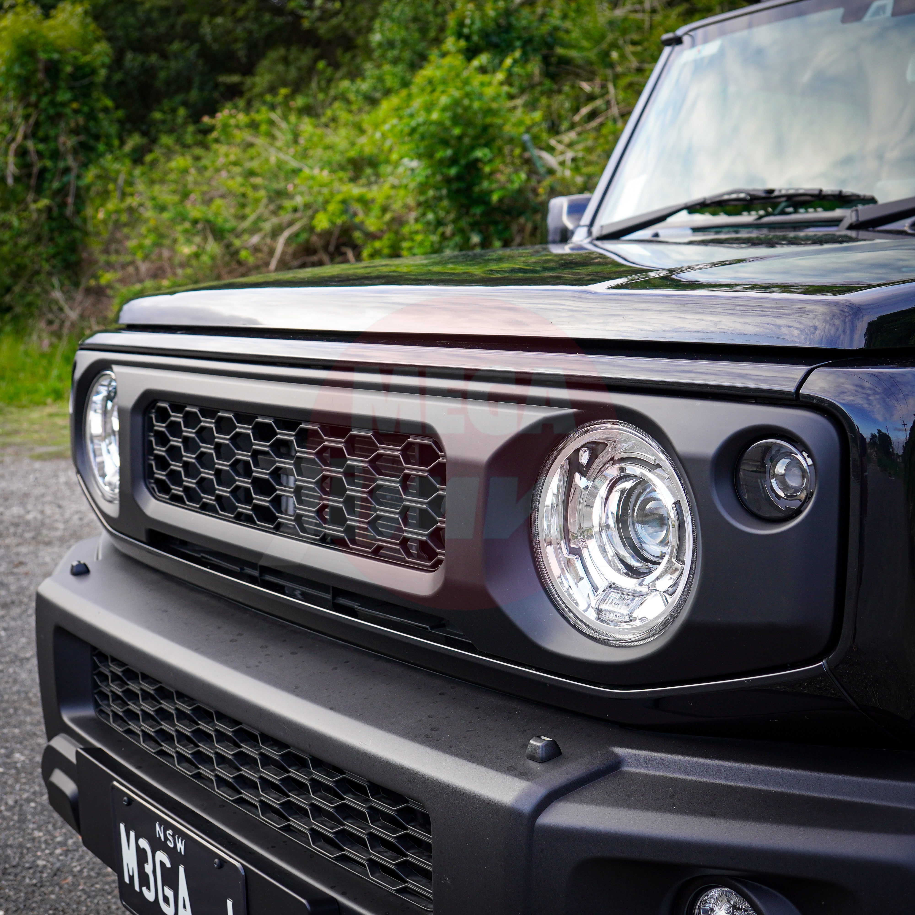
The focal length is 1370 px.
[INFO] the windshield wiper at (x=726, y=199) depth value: 2.1m
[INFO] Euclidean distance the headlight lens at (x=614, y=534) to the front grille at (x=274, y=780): 0.5m
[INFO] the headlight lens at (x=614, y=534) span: 0.2m
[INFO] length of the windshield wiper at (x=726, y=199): 0.4m
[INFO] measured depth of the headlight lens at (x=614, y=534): 1.3m
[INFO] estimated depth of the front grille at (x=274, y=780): 1.5m
